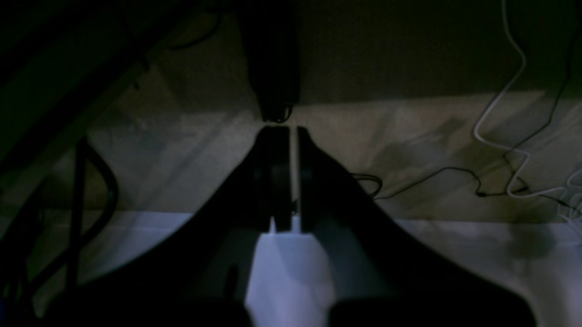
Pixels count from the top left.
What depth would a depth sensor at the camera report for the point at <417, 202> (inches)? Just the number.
38
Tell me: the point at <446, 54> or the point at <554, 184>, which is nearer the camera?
point at <446, 54>
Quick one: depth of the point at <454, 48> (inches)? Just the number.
22
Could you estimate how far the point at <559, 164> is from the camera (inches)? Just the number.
30
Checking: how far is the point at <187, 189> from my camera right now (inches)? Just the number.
42
